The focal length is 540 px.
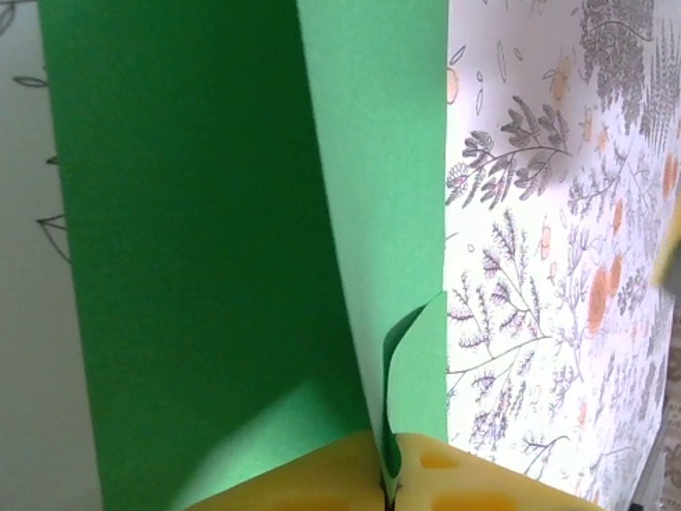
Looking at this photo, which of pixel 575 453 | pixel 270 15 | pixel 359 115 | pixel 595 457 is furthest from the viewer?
pixel 595 457

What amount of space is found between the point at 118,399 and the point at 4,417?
0.014 m

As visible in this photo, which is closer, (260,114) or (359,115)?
(260,114)

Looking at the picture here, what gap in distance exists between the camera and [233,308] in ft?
0.301

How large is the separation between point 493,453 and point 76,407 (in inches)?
6.42

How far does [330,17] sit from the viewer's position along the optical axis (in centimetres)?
10.2

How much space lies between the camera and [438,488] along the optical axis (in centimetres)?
7.0

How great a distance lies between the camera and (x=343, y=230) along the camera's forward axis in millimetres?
110

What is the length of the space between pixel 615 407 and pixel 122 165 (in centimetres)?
39.7

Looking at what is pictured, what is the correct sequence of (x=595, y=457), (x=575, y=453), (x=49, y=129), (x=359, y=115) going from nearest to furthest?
(x=49, y=129) → (x=359, y=115) → (x=575, y=453) → (x=595, y=457)

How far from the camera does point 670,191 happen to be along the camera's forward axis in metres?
0.465

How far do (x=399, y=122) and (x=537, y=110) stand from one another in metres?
0.092

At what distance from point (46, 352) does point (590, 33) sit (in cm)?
24.6

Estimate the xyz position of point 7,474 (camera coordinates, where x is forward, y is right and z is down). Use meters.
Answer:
(0.069, -0.041, 0.027)

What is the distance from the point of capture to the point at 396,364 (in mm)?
136

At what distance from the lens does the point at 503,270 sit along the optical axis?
0.185m

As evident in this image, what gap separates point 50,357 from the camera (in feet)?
0.236

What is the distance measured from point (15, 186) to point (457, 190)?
112mm

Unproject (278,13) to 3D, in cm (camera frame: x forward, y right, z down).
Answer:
(9.1, -1.0, -4.1)

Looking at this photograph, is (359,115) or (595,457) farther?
(595,457)

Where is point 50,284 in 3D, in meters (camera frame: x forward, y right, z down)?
(0.071, -0.037, 0.004)

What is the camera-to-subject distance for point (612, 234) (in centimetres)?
30.7

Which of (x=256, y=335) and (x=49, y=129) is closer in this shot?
(x=49, y=129)
